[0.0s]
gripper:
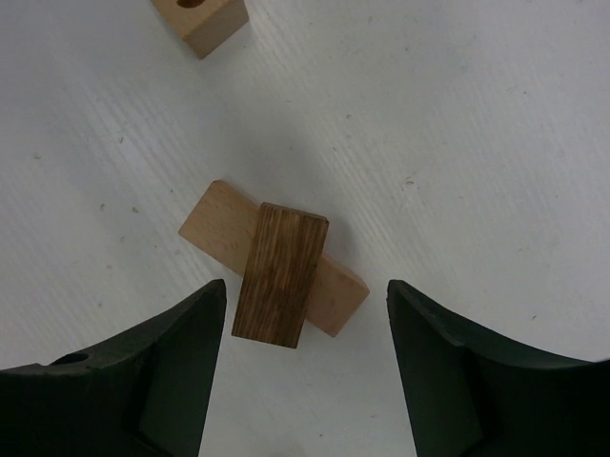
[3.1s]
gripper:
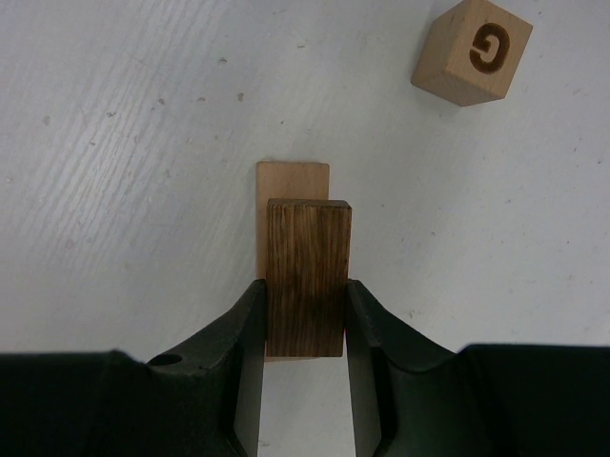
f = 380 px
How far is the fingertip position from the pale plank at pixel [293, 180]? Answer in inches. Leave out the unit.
1.6
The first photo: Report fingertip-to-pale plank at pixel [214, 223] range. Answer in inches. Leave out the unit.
2.1
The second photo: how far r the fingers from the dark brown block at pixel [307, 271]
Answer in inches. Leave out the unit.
0.5
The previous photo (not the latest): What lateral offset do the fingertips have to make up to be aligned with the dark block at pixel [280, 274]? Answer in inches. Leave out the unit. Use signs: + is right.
-0.5
